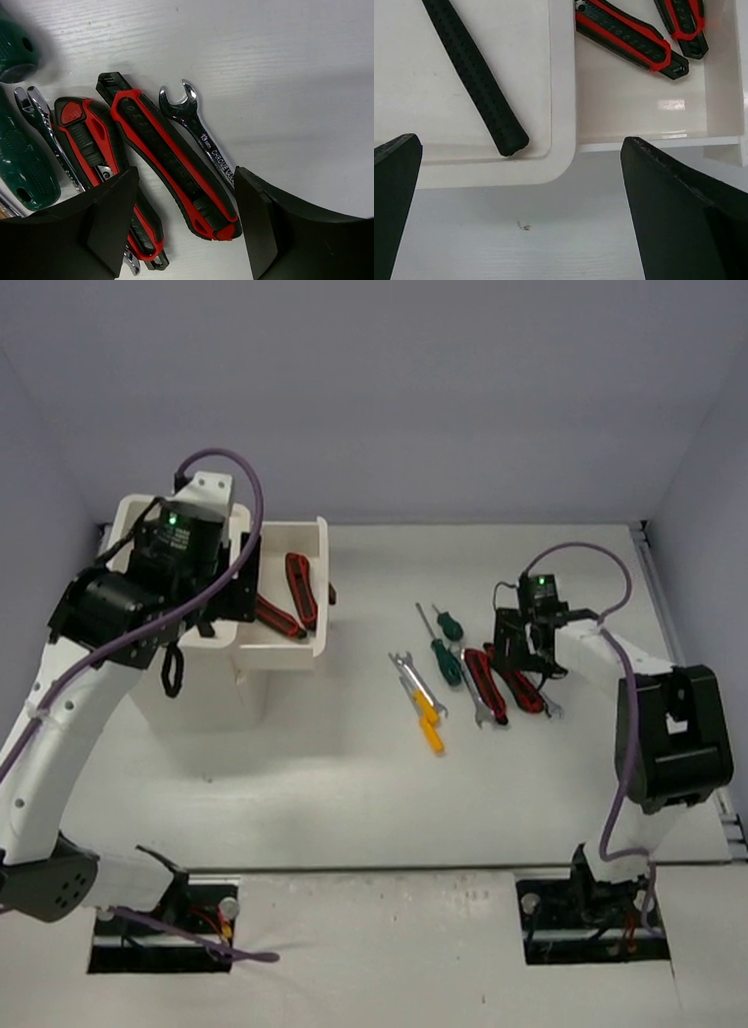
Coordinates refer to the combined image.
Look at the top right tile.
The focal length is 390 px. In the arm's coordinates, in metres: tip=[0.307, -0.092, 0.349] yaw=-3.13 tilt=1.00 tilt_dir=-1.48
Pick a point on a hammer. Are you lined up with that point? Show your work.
Hammer: at (451, 35)
Spot straight below the gripper: (542, 143)
Error right in the picture: about -0.057 m
Error up in the picture: about 0.068 m
Picture right, in the arm's axes = (cos(yaw), sin(yaw)) = (cos(-3.13), sin(-3.13)) = (-1.000, -0.012)
Picture up, in the arm's axes = (-sin(yaw), cos(yaw)) = (0.012, -1.000)
Move = error right * picture right + error up * picture up = -0.057 * (-1.000, -0.012) + 0.068 * (0.012, -1.000) = (0.058, -0.067) m
Goal = tip + move = (0.307, -0.092) + (0.058, -0.067) = (0.365, -0.159) m
Length of the move = sqrt(0.058^2 + (-0.067)^2) = 0.089 m
Lined up (within 0.02 m)? 0.089 >= 0.02, so no
